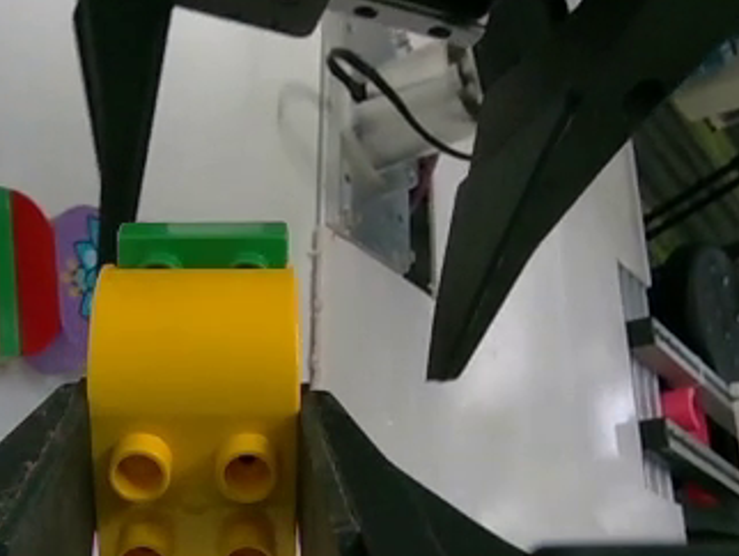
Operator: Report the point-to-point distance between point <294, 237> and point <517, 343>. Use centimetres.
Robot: 27.2 cm.
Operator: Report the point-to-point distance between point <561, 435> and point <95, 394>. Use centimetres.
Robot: 66.1 cm.
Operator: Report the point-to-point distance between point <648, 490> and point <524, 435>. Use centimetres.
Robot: 25.8 cm.
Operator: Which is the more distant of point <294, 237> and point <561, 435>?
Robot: Point <561, 435>.
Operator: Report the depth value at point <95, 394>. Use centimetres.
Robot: 12.9 cm.
